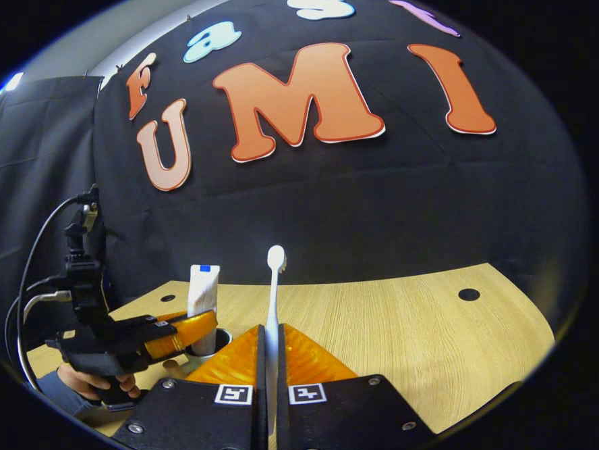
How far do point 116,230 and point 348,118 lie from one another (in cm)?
96.0

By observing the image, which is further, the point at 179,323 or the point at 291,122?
the point at 291,122

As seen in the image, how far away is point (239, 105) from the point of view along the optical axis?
452 millimetres

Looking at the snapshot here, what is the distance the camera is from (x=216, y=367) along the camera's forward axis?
7.8 cm

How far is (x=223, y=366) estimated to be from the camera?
0.262 feet

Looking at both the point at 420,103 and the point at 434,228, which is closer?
the point at 420,103

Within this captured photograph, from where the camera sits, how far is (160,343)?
158 mm

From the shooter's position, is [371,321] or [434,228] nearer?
[371,321]

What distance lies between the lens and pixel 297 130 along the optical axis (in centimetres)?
44.1

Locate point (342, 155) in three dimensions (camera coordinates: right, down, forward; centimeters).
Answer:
(9.6, -16.8, 43.7)

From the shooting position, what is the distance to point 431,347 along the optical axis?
235 mm

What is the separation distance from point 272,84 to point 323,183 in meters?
0.302

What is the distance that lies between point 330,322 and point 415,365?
20.0cm

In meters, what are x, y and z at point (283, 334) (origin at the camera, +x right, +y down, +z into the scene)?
(-0.008, 0.078, 0.121)

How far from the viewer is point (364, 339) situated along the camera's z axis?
30.5 centimetres

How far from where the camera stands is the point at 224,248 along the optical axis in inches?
24.01

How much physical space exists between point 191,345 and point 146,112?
863 mm
